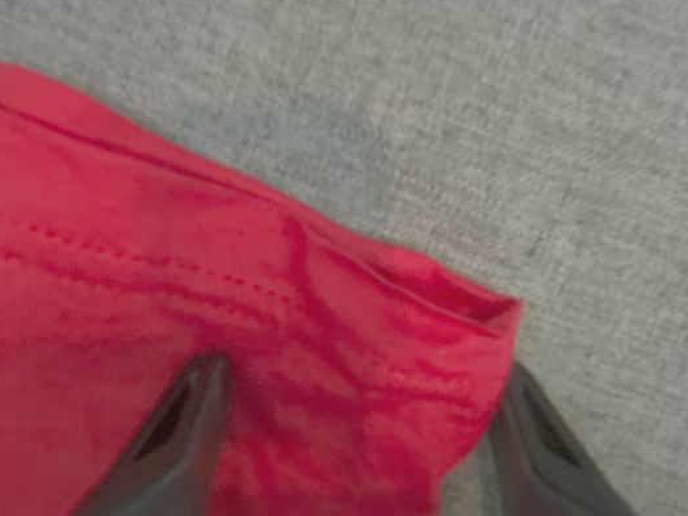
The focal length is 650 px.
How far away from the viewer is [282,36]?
12.5 centimetres

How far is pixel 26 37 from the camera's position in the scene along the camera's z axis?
0.126 meters

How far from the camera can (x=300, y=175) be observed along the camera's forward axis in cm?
12.6

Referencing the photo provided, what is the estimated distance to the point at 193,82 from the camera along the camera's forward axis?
0.126 meters
